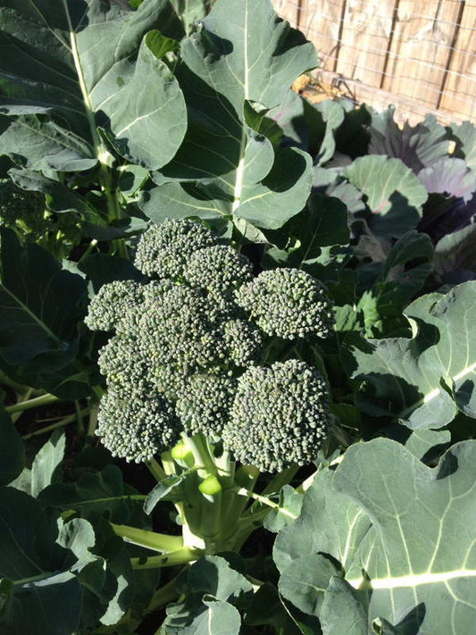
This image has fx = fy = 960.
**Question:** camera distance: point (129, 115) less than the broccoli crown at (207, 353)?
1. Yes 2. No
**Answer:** 2. No

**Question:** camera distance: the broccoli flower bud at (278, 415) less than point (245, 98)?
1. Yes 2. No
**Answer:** 1. Yes

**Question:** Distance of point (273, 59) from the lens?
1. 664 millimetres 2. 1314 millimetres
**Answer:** 1. 664 millimetres

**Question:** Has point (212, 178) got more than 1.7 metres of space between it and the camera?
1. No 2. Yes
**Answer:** 1. No

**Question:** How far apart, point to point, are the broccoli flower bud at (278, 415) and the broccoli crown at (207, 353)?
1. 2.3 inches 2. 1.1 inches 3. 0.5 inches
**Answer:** 1. 2.3 inches

